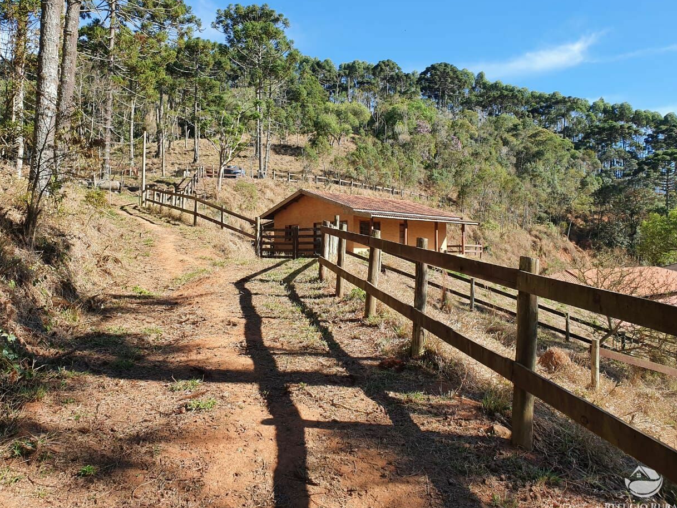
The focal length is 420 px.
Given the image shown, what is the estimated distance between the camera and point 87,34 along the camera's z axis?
83.9 feet

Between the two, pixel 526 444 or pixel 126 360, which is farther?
pixel 126 360

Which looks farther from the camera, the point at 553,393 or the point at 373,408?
the point at 373,408

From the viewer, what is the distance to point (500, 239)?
47000mm

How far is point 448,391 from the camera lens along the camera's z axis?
3.92 m

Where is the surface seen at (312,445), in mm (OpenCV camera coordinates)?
(-195, 1428, 3113)

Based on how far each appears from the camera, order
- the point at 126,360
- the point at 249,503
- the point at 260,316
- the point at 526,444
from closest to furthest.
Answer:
the point at 249,503, the point at 526,444, the point at 126,360, the point at 260,316

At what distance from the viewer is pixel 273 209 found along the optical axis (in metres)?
25.8

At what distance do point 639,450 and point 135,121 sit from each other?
155 ft

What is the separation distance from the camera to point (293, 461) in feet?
9.60

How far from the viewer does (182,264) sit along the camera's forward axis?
452 inches

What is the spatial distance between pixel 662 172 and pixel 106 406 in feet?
276

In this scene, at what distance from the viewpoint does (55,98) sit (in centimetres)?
731

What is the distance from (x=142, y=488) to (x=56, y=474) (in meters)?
0.58

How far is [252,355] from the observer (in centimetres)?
493

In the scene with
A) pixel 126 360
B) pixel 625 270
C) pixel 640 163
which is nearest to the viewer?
pixel 126 360

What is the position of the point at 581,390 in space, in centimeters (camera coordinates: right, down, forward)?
(280, 157, 476)

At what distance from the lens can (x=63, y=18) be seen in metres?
10.8

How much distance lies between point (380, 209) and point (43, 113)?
16228mm

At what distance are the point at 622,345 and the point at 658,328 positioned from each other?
44.3 feet

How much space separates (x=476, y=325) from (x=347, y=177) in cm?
4393

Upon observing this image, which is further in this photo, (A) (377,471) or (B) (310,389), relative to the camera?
(B) (310,389)

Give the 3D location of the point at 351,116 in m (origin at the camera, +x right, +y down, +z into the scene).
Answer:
(2.43, -25.02, 75.07)
